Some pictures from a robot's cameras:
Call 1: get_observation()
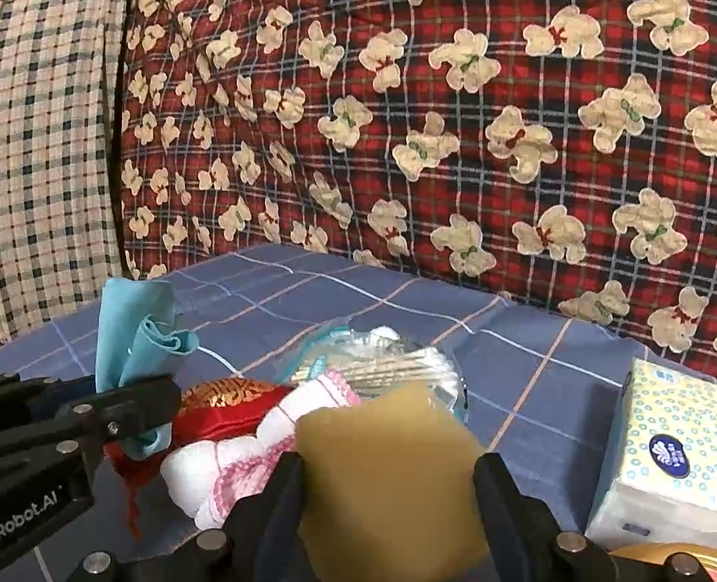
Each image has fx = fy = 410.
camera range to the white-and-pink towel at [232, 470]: 142mm
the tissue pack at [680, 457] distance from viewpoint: 133mm
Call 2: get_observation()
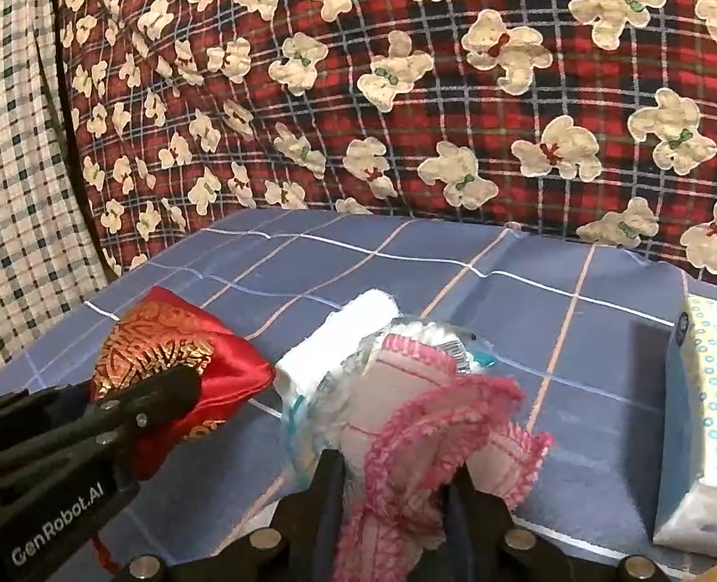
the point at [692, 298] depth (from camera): 162mm
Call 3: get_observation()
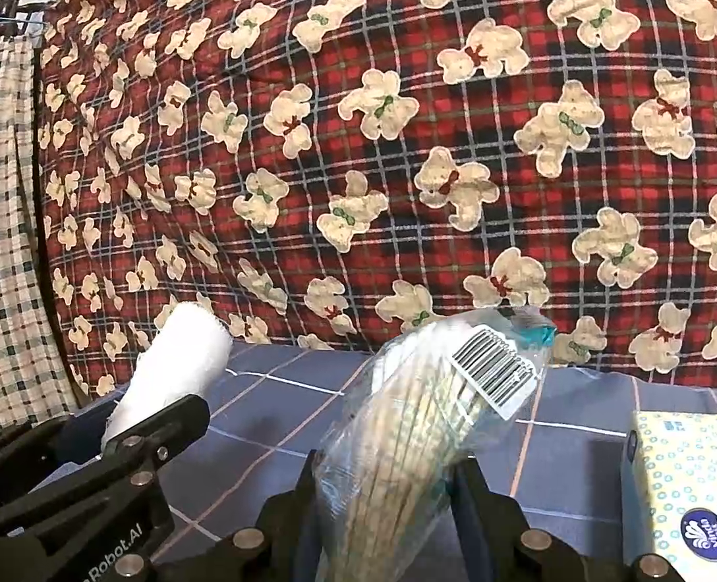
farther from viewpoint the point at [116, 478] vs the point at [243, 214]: the point at [243, 214]
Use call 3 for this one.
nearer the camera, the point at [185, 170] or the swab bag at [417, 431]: the swab bag at [417, 431]
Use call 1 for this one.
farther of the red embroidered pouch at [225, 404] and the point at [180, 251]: the point at [180, 251]
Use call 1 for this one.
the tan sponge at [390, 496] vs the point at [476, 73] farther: the point at [476, 73]
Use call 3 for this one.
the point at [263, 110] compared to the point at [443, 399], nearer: the point at [443, 399]
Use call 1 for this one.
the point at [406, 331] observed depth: 351mm
